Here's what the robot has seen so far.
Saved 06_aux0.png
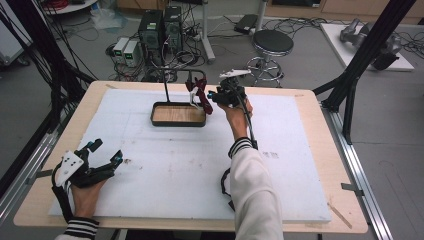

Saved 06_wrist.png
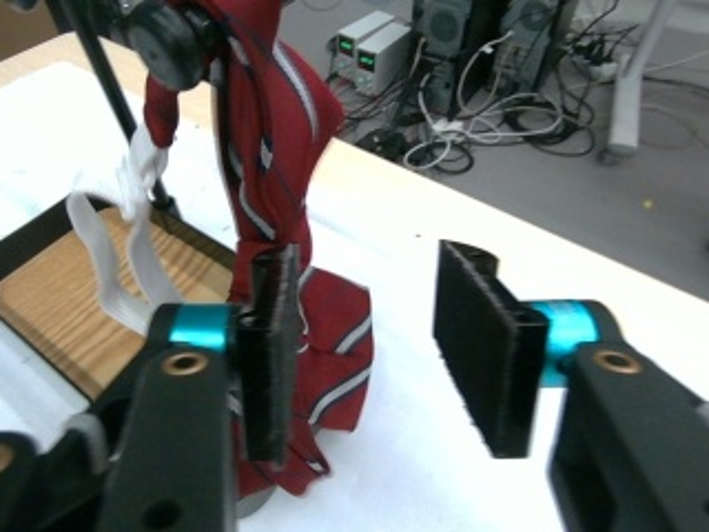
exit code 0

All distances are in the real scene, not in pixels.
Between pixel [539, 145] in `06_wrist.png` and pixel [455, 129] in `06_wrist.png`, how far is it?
0.8 ft
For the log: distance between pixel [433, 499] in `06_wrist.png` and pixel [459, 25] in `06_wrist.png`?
4.4 ft
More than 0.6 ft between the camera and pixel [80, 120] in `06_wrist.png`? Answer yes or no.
yes
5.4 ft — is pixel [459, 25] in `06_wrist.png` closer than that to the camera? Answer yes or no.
yes
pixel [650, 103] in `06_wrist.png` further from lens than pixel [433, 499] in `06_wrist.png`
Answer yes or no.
yes
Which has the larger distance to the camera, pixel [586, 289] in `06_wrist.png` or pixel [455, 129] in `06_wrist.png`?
pixel [455, 129] in `06_wrist.png`
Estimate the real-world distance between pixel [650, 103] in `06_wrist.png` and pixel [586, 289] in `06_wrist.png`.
5.2 ft
